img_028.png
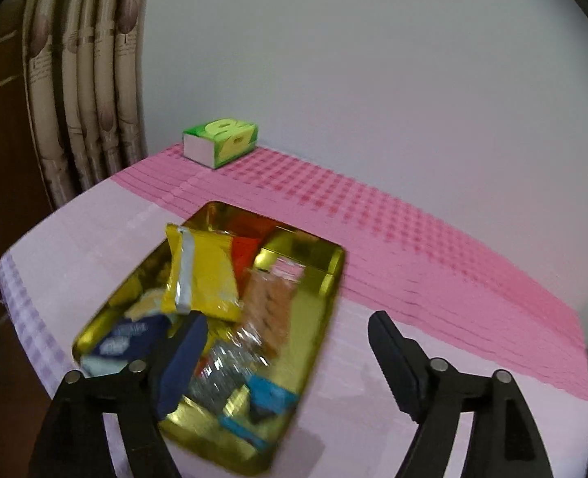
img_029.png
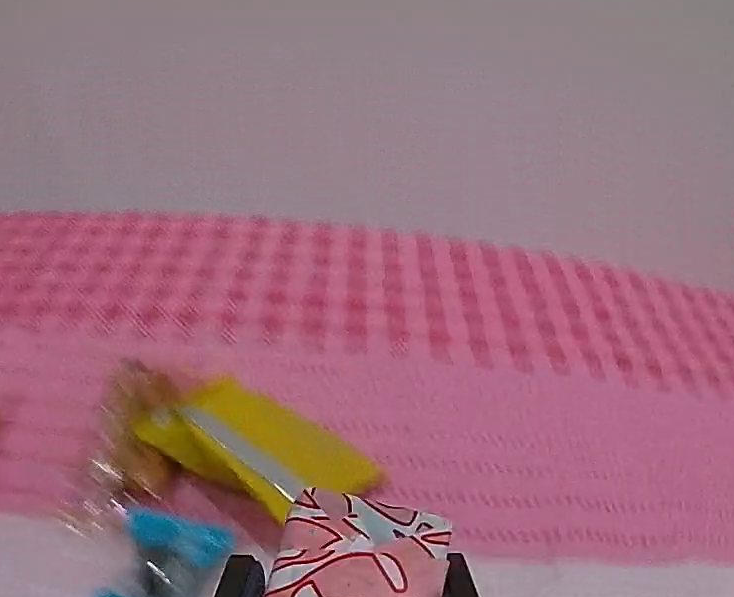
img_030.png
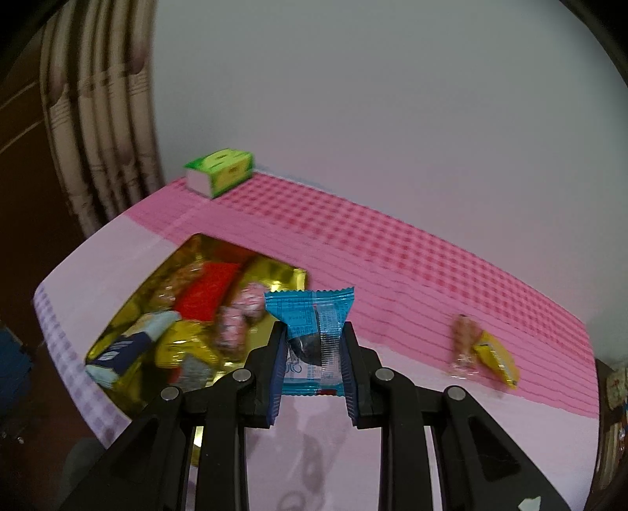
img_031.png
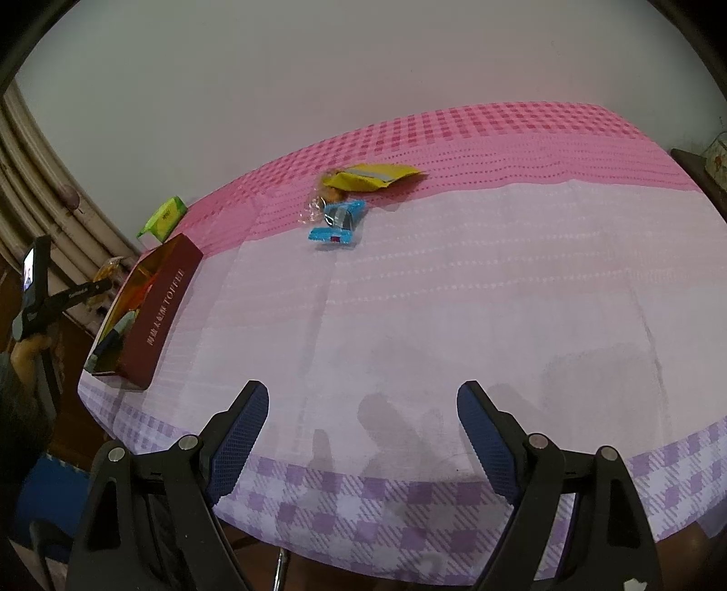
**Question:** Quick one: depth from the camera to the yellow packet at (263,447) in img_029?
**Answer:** 10.1 in

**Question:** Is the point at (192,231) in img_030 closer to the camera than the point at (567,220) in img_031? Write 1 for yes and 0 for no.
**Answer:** 0

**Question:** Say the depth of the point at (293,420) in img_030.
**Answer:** 8.1 in

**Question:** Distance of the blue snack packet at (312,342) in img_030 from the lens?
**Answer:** 4.2 in

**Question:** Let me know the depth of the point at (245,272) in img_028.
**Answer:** 9.7 in

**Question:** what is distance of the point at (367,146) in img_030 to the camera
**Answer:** 16.7 in

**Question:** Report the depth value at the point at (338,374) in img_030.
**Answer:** 4.2 in

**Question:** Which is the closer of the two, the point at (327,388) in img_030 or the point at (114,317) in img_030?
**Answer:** the point at (327,388) in img_030

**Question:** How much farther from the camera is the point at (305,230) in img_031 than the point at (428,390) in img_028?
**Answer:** 9.5 in

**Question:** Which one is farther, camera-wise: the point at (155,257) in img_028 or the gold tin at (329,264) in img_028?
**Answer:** the gold tin at (329,264) in img_028

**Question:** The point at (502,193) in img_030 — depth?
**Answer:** 13.3 in

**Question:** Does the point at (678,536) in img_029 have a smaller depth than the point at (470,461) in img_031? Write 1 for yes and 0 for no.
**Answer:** 0

